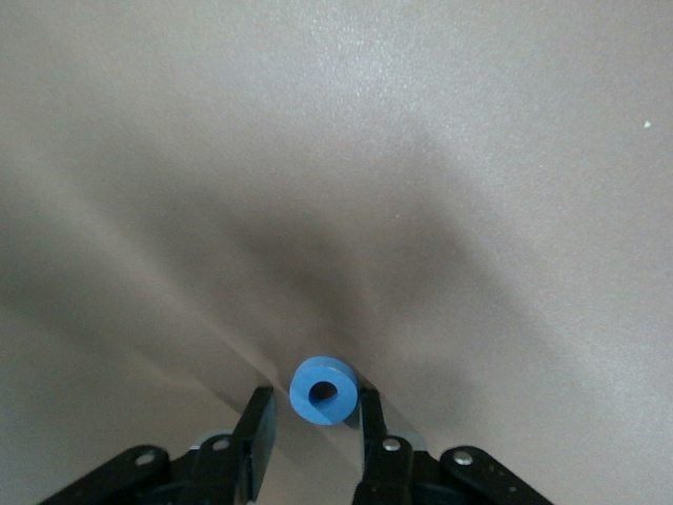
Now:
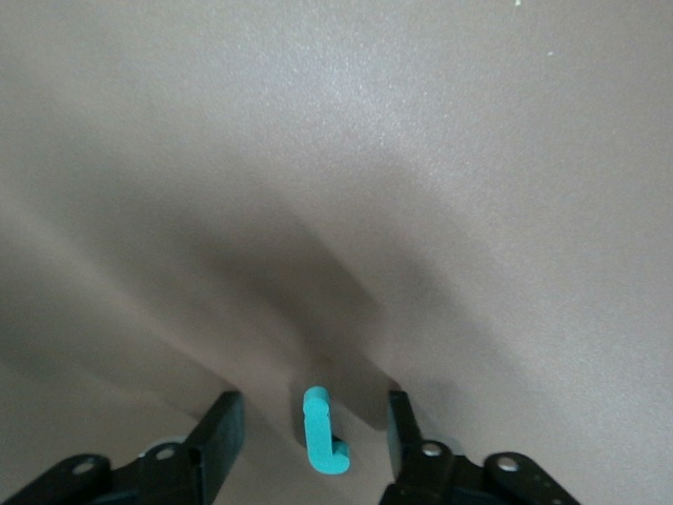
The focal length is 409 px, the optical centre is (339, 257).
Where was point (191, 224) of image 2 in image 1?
[319, 319]
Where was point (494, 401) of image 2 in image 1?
[594, 487]
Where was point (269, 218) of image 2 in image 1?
[392, 316]
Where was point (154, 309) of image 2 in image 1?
[279, 391]
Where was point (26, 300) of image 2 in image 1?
[168, 378]
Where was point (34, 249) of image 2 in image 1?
[177, 336]
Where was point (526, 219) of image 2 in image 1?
[640, 323]
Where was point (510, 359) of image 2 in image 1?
[613, 449]
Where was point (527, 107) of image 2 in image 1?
[651, 221]
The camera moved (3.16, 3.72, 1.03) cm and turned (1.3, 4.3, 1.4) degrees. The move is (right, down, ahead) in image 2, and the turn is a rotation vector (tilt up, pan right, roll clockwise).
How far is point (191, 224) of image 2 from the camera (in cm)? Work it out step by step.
In image 1: (319, 319)
Lens distortion: small
Corrected for the turn = (319, 319) rotated by (-1.3, -4.3, -1.4) degrees = (290, 330)
Disparity in y = 330 - 224 = 106 px
Pixels from centre = 330 - 257 = 73 px
Depth = (focal length * move down - pixels from centre * move ahead) / disparity = (409 * 3.72 - 73 * 1.03) / 106 = (1521.48 - 75.19) / 106 = 1446.29 / 106 = 13.6 cm
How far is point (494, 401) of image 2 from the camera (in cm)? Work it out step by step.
In image 1: (594, 487)
Lens distortion: small
Corrected for the turn = (594, 487) rotated by (-1.3, -4.3, -1.4) degrees = (561, 483)
Disparity in y = 483 - 401 = 82 px
Pixels from centre = 483 - 257 = 226 px
Depth = (focal length * move down - pixels from centre * move ahead) / disparity = (409 * 3.72 - 226 * 1.03) / 82 = (1521.48 - 232.78) / 82 = 1288.7 / 82 = 15.7 cm
